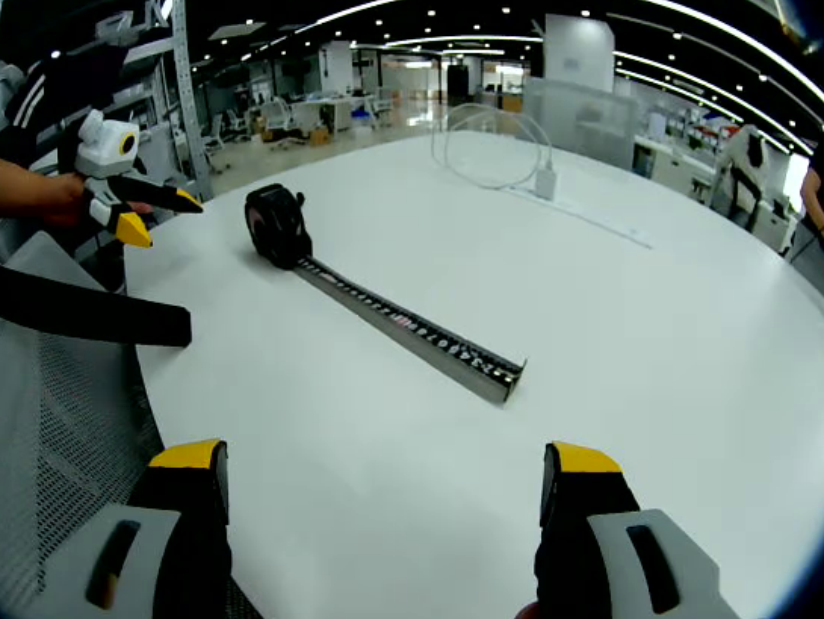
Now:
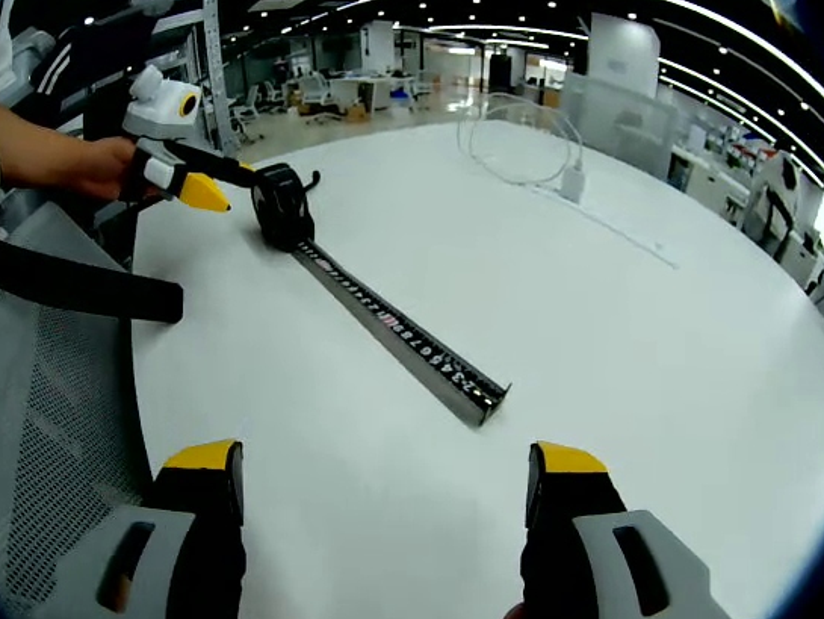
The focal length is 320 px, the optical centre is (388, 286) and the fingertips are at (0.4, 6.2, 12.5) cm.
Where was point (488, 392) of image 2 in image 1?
[507, 371]
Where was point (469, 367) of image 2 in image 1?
[485, 352]
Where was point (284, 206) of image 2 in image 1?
[284, 225]
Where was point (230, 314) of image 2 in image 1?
[243, 332]
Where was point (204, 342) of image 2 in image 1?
[215, 363]
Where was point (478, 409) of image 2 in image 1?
[501, 387]
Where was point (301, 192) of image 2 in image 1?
[298, 211]
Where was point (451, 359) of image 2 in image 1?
[467, 347]
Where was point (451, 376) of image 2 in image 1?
[470, 362]
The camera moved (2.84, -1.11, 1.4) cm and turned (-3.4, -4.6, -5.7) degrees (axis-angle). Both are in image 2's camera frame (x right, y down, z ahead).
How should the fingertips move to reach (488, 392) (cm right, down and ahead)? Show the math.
Match in image 1: (507, 371)
Lens distortion: small
Corrected for the turn = (507, 371) rotated by (3.4, 4.6, 5.7) degrees = (527, 366)
Shift in x = 527 - 488 = 39 px
Pixels from centre = 527 - 388 = 139 px
Depth = (focal length · move right - pixels from centre · move ahead) / shift = (320 · 2.84 - 139 · 1.4) / 39 = (908.8 - 194.6) / 39 = 714.2 / 39 = 18.3 cm
Right of the camera ≈ 6.1 cm
Down from the camera ≈ 6.5 cm
From the fingertips = (right, down, depth) - fingertips = (6.1, 6.5, 18.3) - (0.4, 6.2, 12.5) = (5.7, 0.3, 5.8) cm
Between the fingers? no
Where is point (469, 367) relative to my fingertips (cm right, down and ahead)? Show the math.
Match in image 1: (485, 352)
Lens distortion: small
Corrected for the turn = (485, 352) rotated by (3.4, 4.6, 5.7) degrees = (506, 345)
Shift in x = 506 - 469 = 37 px
Pixels from centre = 506 - 388 = 118 px
Depth = (focal length · move right - pixels from centre · move ahead) / shift = (320 · 2.84 - 118 · 1.4) / 37 = (908.8 - 165.2) / 37 = 743.6 / 37 = 20.1 cm
Right of the camera ≈ 5.3 cm
Down from the camera ≈ 5.3 cm
From the fingertips = (right, down, depth) - fingertips = (5.3, 5.3, 20.1) - (0.4, 6.2, 12.5) = (4.9, -0.9, 7.6) cm
Between the fingers? no
